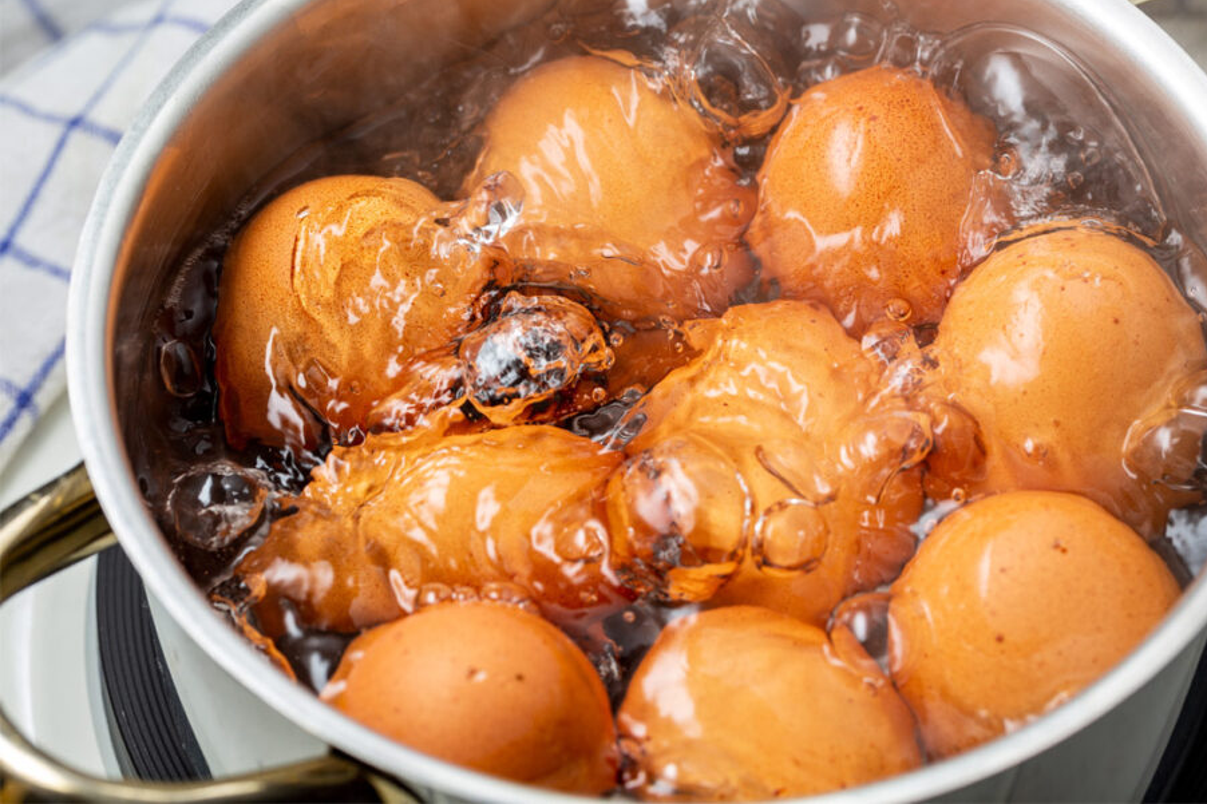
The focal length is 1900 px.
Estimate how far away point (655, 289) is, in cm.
32.5
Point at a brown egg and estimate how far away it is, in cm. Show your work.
Location: (440, 527)
Opposite edges: (240, 563), (593, 503)
Size in pixels = √((593 - 240)² + (563 - 503)²) = 358 px
Actual size ≈ 5.5 cm
Depth = focal length × actual size / size in pixels = 1900 × 5.5 / 358 = 29.2 cm
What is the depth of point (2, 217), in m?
0.403
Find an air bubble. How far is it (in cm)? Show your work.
Location: (679, 518)
Opposite edges: (676, 599), (681, 436)
Size in pixels = √((681 - 676)² + (599 - 436)²) = 163 px
Actual size ≈ 2.5 cm
Depth = focal length × actual size / size in pixels = 1900 × 2.5 / 163 = 29.1 cm
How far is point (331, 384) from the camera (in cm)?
31.0
